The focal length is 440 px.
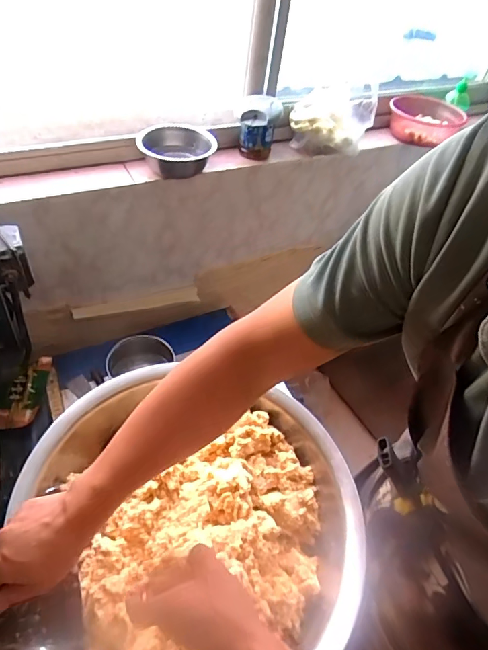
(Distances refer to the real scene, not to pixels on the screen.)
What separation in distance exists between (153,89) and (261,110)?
27.5cm

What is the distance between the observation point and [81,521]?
43.0 centimetres

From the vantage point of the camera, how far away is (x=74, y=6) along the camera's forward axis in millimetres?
614

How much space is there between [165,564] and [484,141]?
0.462 metres

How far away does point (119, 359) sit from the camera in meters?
1.058

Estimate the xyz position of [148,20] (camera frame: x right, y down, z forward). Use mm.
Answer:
(-180, -574, 770)

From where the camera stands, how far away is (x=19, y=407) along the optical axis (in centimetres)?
93.3

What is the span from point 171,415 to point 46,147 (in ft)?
2.452

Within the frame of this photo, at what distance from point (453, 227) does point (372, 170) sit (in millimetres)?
1061

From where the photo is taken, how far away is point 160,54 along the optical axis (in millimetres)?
917

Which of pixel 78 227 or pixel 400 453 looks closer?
pixel 400 453

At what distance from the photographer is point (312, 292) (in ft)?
1.205

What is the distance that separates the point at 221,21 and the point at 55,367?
91.5 centimetres

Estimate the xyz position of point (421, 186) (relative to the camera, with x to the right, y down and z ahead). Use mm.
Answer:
(119, -95, 298)

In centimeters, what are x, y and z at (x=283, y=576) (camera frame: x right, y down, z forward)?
(4.8, 31.6, 58.4)

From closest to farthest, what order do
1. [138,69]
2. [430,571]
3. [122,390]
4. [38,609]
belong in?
[430,571] < [38,609] < [122,390] < [138,69]

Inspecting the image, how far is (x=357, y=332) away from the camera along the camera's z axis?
0.368 m

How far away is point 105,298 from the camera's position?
42.76 inches

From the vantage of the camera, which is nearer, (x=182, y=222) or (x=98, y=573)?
(x=98, y=573)

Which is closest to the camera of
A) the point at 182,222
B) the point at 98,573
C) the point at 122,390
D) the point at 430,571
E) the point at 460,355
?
the point at 460,355

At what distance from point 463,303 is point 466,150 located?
97 millimetres

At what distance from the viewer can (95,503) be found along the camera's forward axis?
432mm

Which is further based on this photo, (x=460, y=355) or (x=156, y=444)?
(x=156, y=444)
